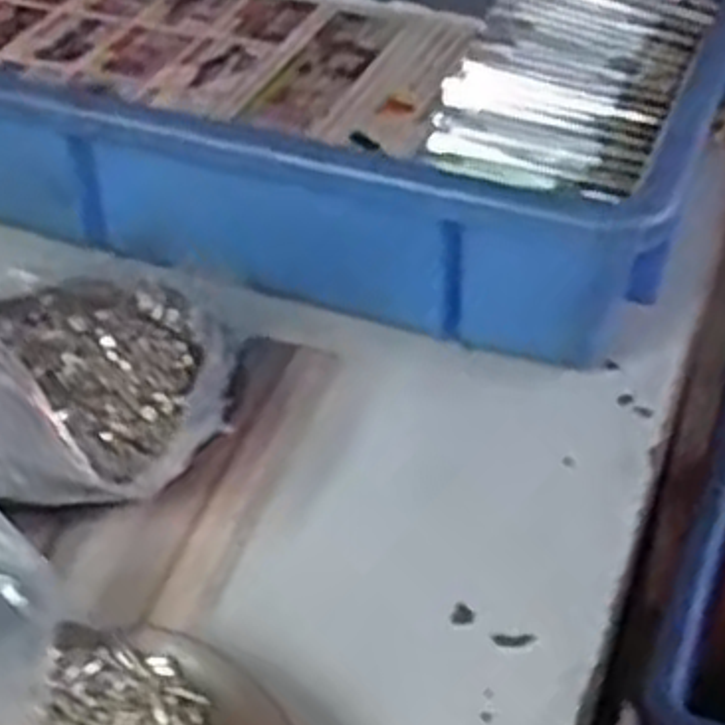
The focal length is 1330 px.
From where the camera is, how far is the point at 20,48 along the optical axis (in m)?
0.683

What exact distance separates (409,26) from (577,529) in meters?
0.348

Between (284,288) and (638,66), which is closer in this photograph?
(284,288)

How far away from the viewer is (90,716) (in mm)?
348

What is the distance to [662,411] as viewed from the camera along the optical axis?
1.536 ft

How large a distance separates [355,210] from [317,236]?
0.024 meters

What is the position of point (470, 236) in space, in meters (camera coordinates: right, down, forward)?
(0.036, -0.042, 0.447)

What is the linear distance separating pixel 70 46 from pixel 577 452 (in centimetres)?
37.0

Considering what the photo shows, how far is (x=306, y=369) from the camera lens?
1.589 ft

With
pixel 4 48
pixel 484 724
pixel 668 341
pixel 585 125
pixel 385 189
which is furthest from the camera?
pixel 4 48

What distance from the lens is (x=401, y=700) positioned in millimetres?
377

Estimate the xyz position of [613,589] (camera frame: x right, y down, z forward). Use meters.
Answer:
(0.075, 0.068, 0.411)

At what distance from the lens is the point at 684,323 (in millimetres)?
493

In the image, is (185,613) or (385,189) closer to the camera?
(185,613)

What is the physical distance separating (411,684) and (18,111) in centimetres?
25.9

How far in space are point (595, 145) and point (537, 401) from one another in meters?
0.137

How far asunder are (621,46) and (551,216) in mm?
190

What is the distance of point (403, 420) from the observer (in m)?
0.463

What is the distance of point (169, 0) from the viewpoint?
71.6cm

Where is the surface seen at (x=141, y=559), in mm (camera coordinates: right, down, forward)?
(-69, 62, 414)

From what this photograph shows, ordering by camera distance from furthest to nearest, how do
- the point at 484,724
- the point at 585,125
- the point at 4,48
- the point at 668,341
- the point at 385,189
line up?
1. the point at 4,48
2. the point at 585,125
3. the point at 668,341
4. the point at 385,189
5. the point at 484,724

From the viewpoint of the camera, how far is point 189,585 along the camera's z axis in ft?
1.326
